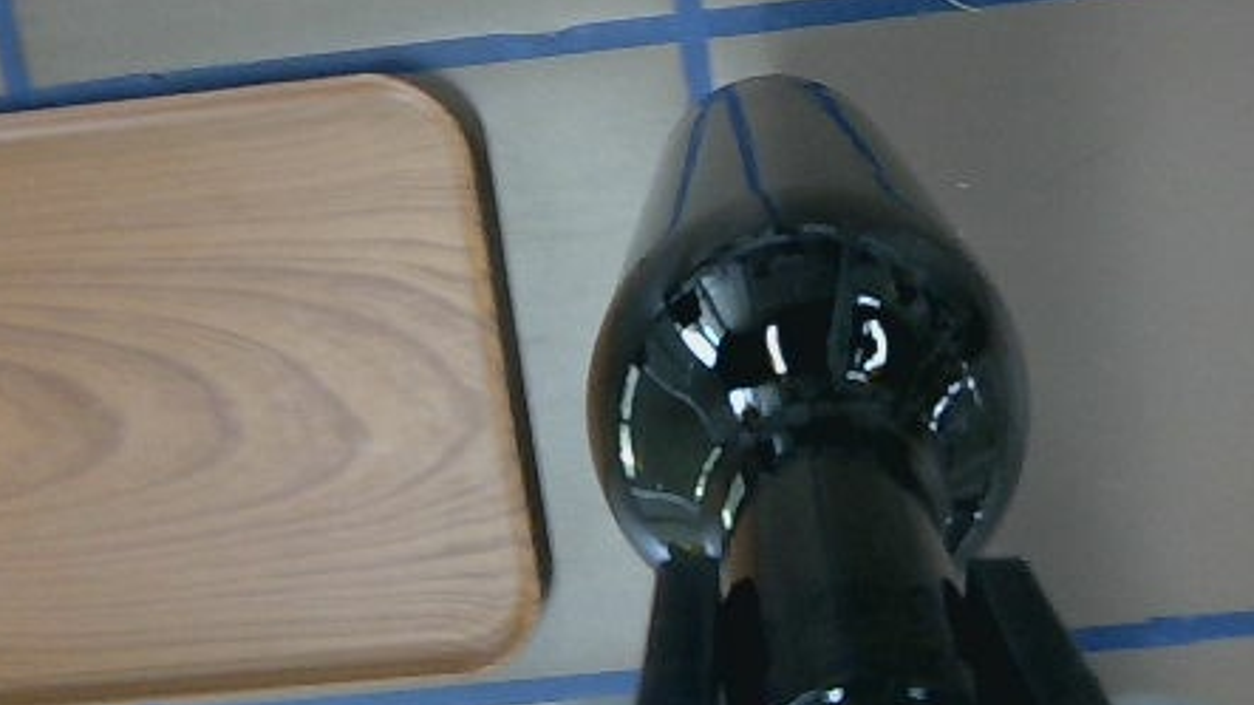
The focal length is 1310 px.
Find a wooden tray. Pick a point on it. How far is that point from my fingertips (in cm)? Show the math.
Where the fingertips would meet: pixel (845, 643), depth ~ 16.0 cm
Wooden tray: pixel (174, 420), depth ~ 48.7 cm
Forward = object depth - fingertip depth = 48.7 - 16.0 = 32.7 cm
Right of the fingertips ~ -22.4 cm
Down from the fingertips ~ 3.5 cm
Straight-line distance = sqrt(forward**2 + right**2 + down**2) = sqrt(32.7**2 + (-22.4)**2 + 3.5**2) = 39.8 cm
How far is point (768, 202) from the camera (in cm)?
21.5
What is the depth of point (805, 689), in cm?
12.6
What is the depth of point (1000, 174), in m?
0.463
